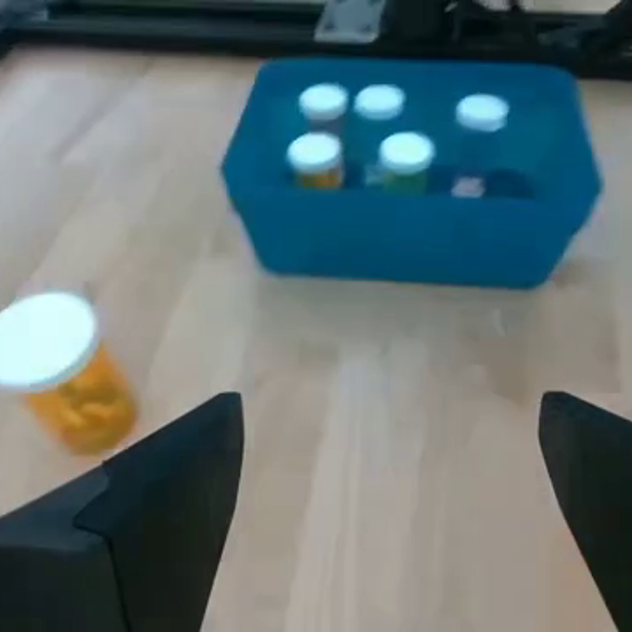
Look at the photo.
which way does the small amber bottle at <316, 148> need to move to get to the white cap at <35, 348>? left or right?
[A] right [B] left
B
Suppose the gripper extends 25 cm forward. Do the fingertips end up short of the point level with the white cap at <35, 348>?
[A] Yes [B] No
B
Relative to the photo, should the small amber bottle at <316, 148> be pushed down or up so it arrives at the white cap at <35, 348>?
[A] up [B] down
B
